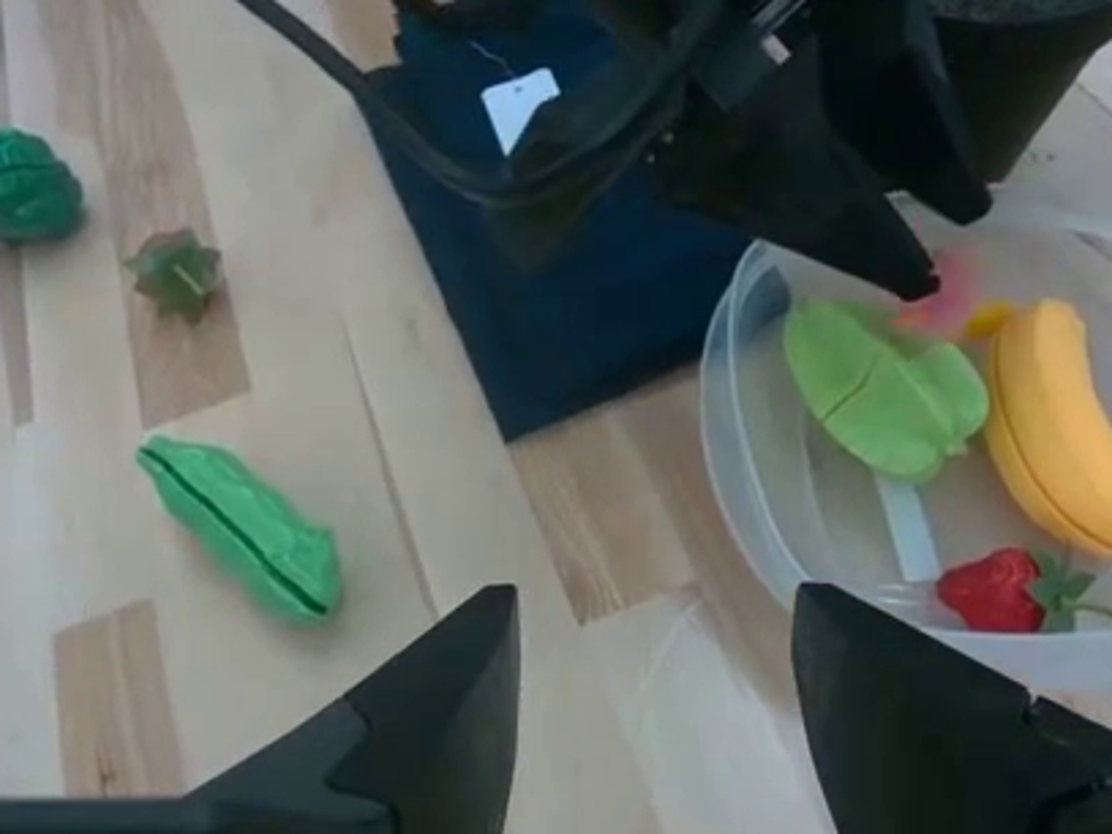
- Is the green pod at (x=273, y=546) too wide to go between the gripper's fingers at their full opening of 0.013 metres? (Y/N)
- Y
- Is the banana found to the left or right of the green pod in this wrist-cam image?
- right
